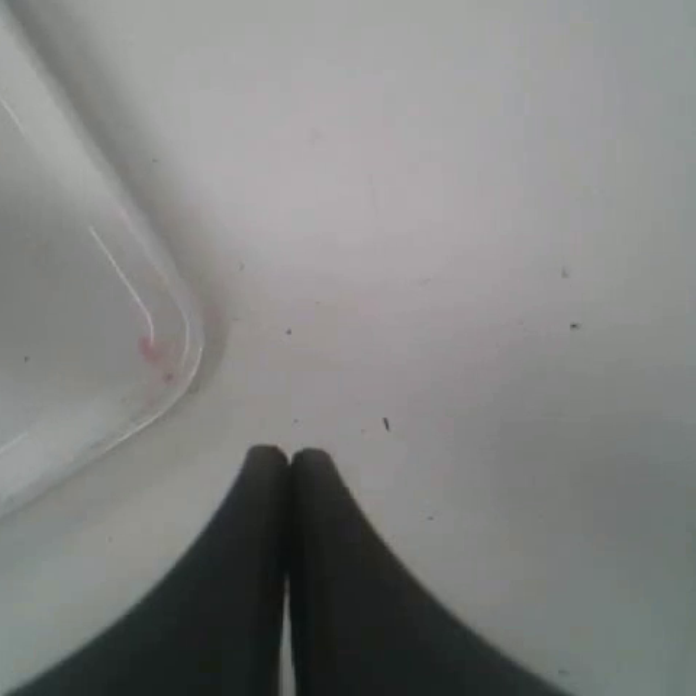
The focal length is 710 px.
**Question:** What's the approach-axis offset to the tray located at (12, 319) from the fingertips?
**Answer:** The tray located at (12, 319) is 12.4 cm ahead.

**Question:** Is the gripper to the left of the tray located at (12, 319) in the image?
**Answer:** no

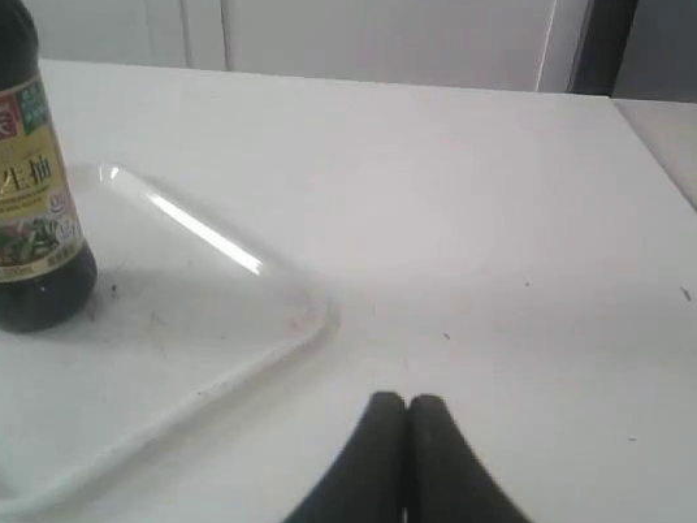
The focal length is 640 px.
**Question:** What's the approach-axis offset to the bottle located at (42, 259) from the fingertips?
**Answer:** The bottle located at (42, 259) is 20.8 cm ahead.

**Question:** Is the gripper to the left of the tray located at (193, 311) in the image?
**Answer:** no

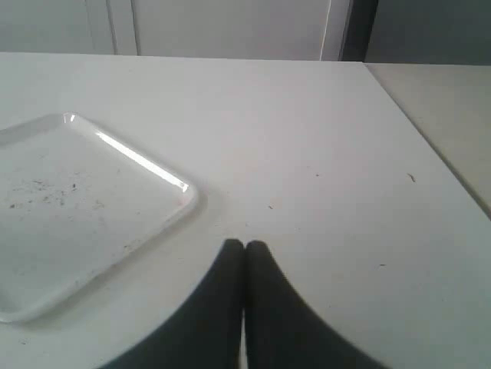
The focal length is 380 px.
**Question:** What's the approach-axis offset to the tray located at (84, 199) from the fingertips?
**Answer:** The tray located at (84, 199) is 23.5 cm ahead.

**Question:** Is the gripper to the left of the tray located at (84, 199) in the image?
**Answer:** no

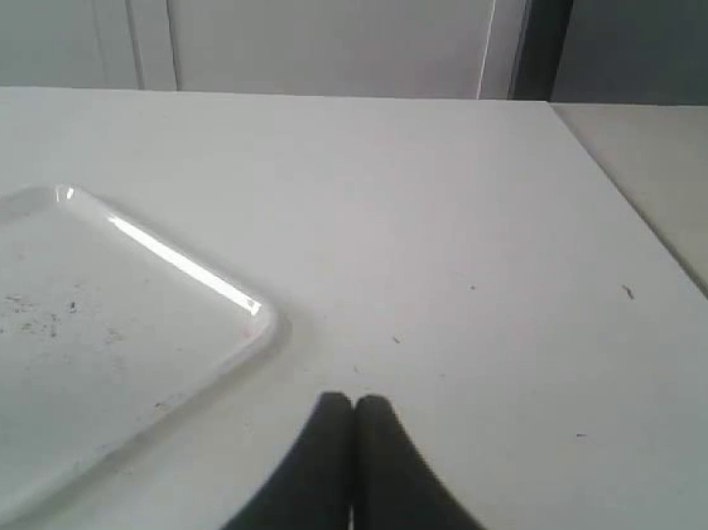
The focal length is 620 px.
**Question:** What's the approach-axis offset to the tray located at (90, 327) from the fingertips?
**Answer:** The tray located at (90, 327) is 23.5 cm ahead.

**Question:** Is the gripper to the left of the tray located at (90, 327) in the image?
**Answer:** no

